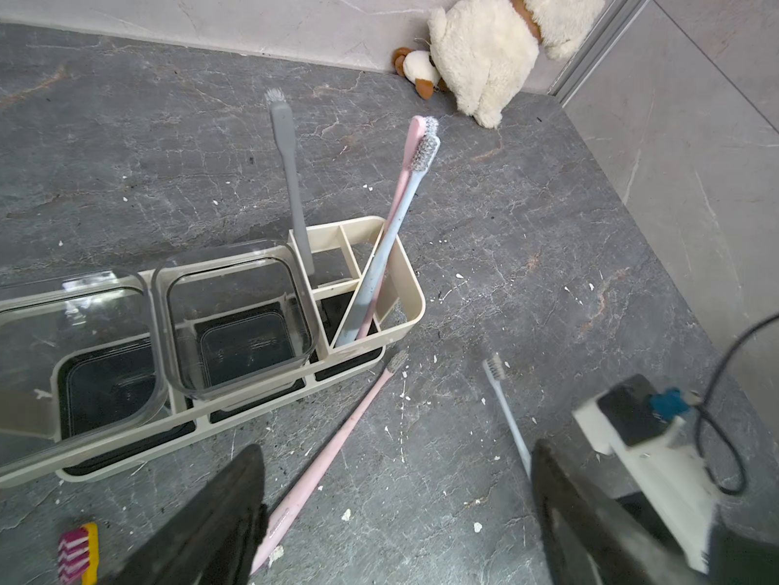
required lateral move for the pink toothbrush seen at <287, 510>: left
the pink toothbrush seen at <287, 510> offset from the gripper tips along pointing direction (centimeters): 7.8
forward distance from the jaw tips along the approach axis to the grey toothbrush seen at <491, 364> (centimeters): 21.2
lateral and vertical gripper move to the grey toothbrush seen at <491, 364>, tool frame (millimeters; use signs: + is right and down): (100, 145)
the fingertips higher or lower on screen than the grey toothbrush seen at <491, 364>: lower
